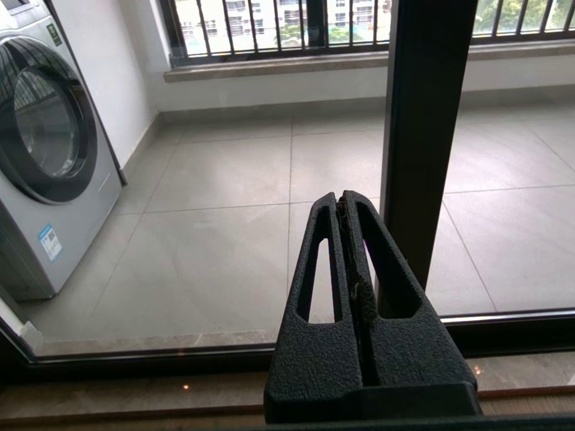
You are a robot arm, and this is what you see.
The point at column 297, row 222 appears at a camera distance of 1.45 meters.
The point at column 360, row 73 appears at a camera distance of 1.99 meters.
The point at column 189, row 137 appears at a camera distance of 2.06 meters.
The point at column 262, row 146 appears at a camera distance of 1.90 meters.
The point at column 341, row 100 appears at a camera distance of 2.09 meters.
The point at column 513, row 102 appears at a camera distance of 1.86 meters.
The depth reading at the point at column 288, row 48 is 2.23 meters.
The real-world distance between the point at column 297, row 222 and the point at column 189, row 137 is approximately 0.94 meters.
